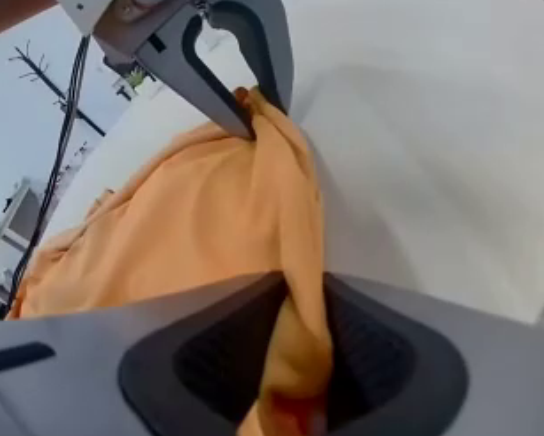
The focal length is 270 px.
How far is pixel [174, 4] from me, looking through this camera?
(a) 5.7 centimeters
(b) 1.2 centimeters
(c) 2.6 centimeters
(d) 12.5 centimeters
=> (d)
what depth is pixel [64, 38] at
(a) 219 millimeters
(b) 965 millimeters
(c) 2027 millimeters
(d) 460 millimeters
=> (c)
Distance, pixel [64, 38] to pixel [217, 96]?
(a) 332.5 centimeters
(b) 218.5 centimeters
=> (a)
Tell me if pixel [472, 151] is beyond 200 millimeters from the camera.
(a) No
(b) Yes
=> (a)
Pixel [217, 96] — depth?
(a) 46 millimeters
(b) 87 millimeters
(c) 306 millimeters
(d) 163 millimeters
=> (d)
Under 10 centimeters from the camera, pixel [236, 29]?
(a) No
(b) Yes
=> (a)
